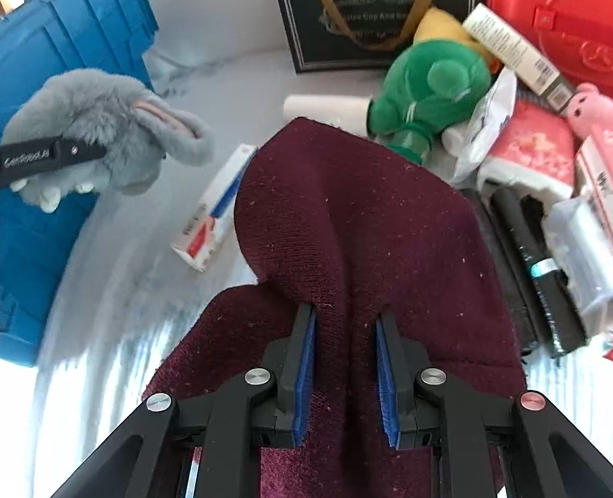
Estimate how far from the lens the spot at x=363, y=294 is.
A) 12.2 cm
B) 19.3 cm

A

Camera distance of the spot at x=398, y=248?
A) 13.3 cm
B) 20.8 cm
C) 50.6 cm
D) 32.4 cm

A

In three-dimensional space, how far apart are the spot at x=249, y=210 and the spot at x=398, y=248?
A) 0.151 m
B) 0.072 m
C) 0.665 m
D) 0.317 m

B

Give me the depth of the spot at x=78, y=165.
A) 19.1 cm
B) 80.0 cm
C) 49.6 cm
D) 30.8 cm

A

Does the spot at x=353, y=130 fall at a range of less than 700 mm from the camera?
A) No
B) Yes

B

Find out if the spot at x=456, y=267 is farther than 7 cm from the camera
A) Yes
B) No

A

